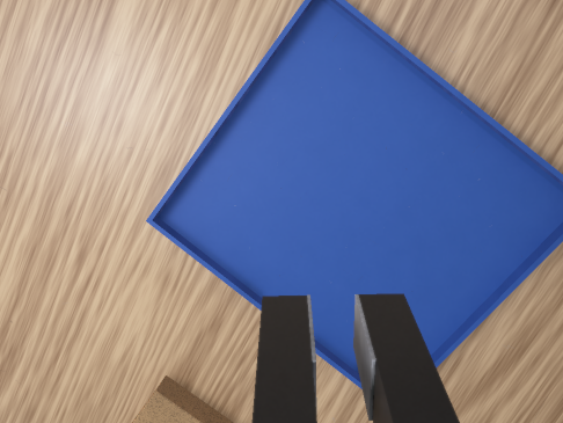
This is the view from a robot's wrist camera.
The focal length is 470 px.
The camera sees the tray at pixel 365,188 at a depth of 36 cm.
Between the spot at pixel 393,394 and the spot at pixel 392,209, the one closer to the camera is the spot at pixel 393,394.
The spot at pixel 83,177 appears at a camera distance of 38 cm.
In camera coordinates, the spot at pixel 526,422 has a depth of 38 cm.
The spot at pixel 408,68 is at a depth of 33 cm.
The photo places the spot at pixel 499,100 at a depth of 34 cm.
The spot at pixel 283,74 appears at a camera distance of 34 cm.
